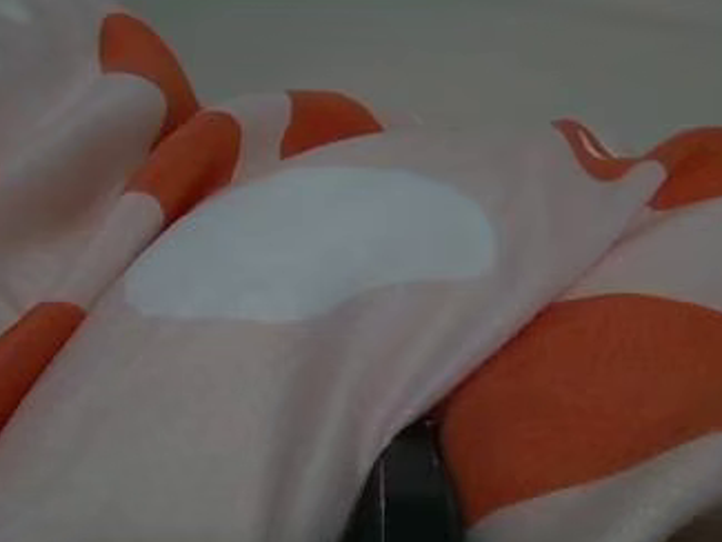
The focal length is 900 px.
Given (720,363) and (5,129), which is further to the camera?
(5,129)

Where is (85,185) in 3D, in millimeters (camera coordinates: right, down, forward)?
(-42, -13, 137)

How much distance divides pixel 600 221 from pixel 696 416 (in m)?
0.036

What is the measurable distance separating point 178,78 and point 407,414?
106 millimetres

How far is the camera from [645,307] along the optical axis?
4.00 inches

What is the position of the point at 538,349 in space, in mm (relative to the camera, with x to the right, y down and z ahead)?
(19, 9, 97)

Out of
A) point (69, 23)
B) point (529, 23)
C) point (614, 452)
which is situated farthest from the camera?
point (529, 23)

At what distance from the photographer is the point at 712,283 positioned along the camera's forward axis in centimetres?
10.8

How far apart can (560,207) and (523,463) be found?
0.046 m

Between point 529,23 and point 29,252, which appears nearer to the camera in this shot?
point 29,252

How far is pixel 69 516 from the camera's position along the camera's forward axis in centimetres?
7.8

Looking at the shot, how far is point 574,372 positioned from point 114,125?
91 mm

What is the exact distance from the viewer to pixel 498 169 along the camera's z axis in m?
0.128

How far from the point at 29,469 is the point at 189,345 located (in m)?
0.020

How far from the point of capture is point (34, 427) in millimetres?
87

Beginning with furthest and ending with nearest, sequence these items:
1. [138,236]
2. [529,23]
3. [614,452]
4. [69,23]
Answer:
[529,23] → [69,23] → [138,236] → [614,452]

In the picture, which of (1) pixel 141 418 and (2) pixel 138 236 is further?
(2) pixel 138 236

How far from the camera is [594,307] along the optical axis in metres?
0.102

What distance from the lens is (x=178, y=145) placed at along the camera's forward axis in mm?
141

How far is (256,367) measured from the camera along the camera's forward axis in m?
0.091

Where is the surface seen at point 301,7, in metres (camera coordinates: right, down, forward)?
(-0.062, -0.272, 0.950)

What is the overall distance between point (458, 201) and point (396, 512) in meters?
0.050

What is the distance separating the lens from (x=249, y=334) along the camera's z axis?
0.095 meters
